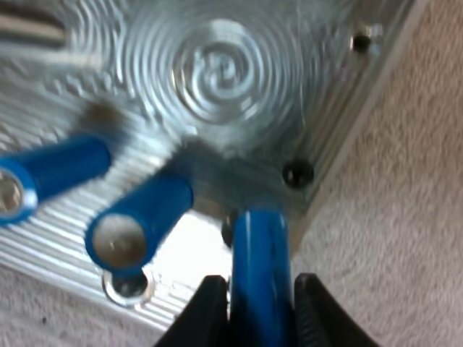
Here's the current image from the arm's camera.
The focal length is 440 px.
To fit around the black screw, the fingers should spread 0.010 m.
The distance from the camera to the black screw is 0.147 m.
